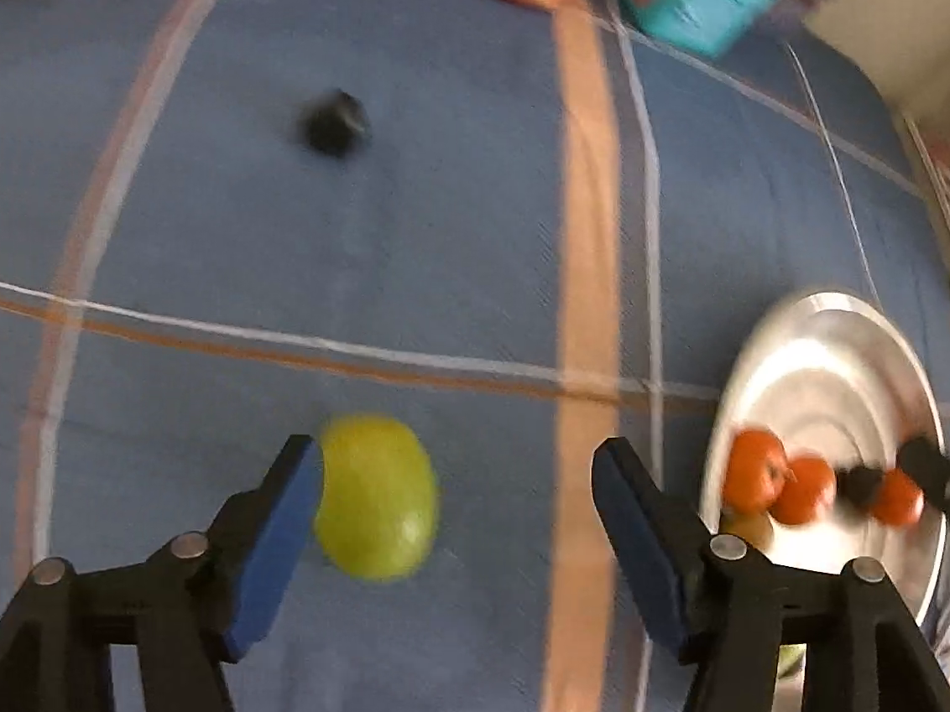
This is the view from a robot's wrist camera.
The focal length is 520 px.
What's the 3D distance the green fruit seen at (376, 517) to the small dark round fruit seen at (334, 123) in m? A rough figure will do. Roughly 0.15 metres.
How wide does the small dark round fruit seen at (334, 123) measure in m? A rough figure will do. I'd say 0.03 metres.
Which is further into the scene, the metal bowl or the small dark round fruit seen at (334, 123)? The metal bowl is deeper.
